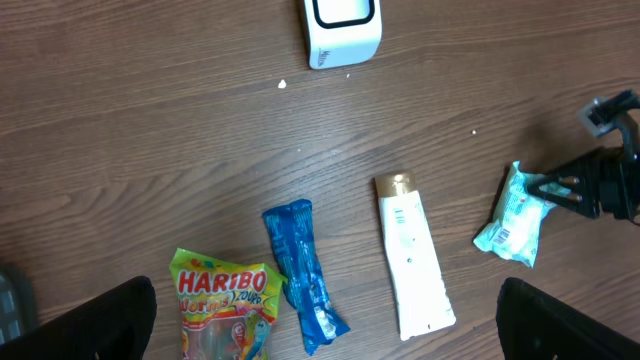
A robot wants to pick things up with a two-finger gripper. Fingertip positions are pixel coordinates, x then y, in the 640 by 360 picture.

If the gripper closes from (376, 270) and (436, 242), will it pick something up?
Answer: Yes

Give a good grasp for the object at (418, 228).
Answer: [[378, 262], [436, 248]]

